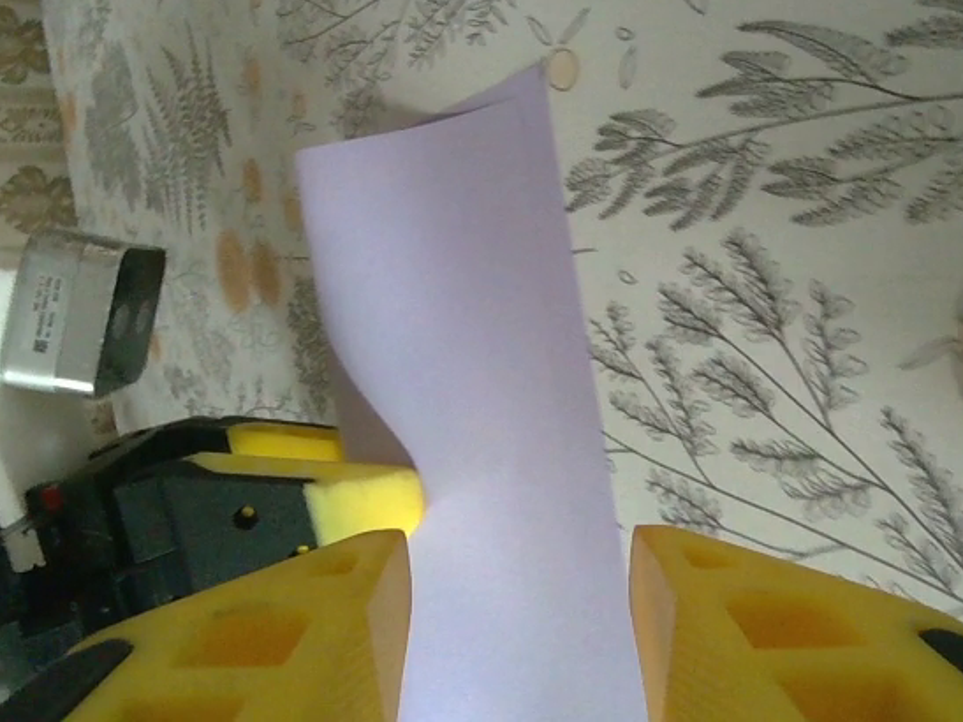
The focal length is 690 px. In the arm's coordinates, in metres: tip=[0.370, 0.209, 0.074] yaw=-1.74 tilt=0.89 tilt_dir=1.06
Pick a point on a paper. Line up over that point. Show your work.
Paper: pixel (439, 233)
Going straight down, the gripper lands at: (757, 443)
Offset right in the picture ≈ -0.100 m
Offset up in the picture ≈ 0.036 m
Picture right, in the arm's axes = (cos(yaw), sin(yaw)) = (cos(-1.74), sin(-1.74)) = (-0.168, -0.986)
Picture up, in the arm's axes = (-sin(yaw), cos(yaw)) = (0.986, -0.168)
Move = offset right × picture right + offset up × picture up = -0.100 × (-0.168, -0.986) + 0.036 × (0.986, -0.168) = (0.052, 0.093) m
New position = tip + move = (0.370, 0.209) + (0.052, 0.093) = (0.422, 0.302) m
Length of the move = √(0.052² + 0.093²) = 0.107 m
Lined up before the move (within 0.02 m)? 0.107 ≥ 0.02, so no
